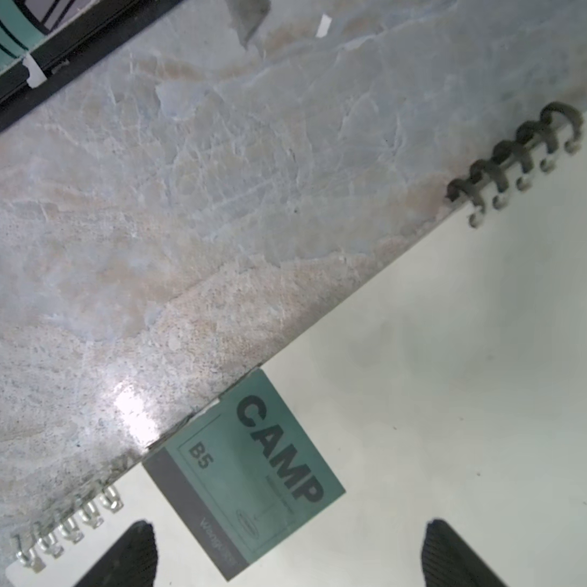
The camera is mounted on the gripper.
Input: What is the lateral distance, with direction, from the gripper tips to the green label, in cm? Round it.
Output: 2 cm to the left.
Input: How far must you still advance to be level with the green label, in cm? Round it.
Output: About 4 cm.
